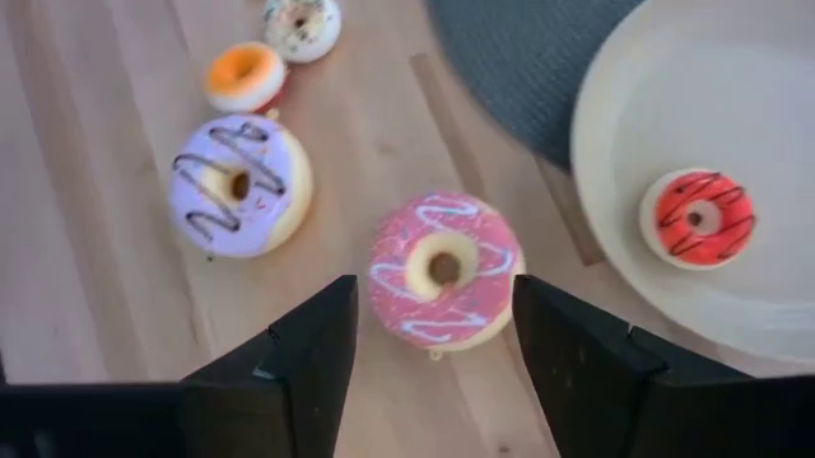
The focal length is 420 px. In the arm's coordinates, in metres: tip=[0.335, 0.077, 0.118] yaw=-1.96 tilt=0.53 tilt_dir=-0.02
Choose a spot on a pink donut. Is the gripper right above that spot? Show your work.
Pink donut: at (443, 270)
Spot straight below the gripper: (469, 292)
Offset right in the image ≈ -0.014 m
Offset up in the image ≈ 0.011 m
Image right, in the arm's axes = (cos(yaw), sin(yaw)) = (cos(-1.96), sin(-1.96)) = (-0.379, -0.925)
Image up, in the arm's axes = (-sin(yaw), cos(yaw)) = (0.925, -0.379)
Move = offset right × image right + offset up × image up = -0.014 × (-0.379, -0.925) + 0.011 × (0.925, -0.379) = (0.015, 0.009) m
Goal = tip + move = (0.335, 0.077) + (0.015, 0.009) = (0.350, 0.086) m
Distance to move = √(0.015² + 0.009²) = 0.017 m
Lined up (within 0.02 m)? 0.017 < 0.02, so yes
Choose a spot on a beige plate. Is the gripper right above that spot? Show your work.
Beige plate: at (611, 127)
Spot straight below the gripper: (469, 292)
Offset right in the image ≈ 0.076 m
Offset up in the image ≈ 0.087 m
Image right, in the arm's axes = (cos(yaw), sin(yaw)) = (cos(-1.96), sin(-1.96)) = (-0.379, -0.925)
Image up, in the arm's axes = (-sin(yaw), cos(yaw)) = (0.925, -0.379)
Move = offset right × image right + offset up × image up = 0.076 × (-0.379, -0.925) + 0.087 × (0.925, -0.379) = (0.052, -0.103) m
Goal = tip + move = (0.335, 0.077) + (0.052, -0.103) = (0.387, -0.026) m
Distance to move = √(0.052² + (-0.103)²) = 0.115 m
Lined up (within 0.02 m)? 0.115 ≥ 0.02, so no
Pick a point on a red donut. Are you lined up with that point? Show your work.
Red donut: at (697, 218)
Spot straight below the gripper: (469, 292)
Offset right in the image ≈ 0.109 m
Offset up in the image ≈ 0.036 m
Image right, in the arm's axes = (cos(yaw), sin(yaw)) = (cos(-1.96), sin(-1.96)) = (-0.379, -0.925)
Image up, in the arm's axes = (-sin(yaw), cos(yaw)) = (0.925, -0.379)
Move = offset right × image right + offset up × image up = 0.109 × (-0.379, -0.925) + 0.036 × (0.925, -0.379) = (-0.008, -0.114) m
Goal = tip + move = (0.335, 0.077) + (-0.008, -0.114) = (0.327, -0.037) m
Distance to move = √((-0.008)² + (-0.114)²) = 0.114 m
Lined up (within 0.02 m)? 0.114 ≥ 0.02, so no
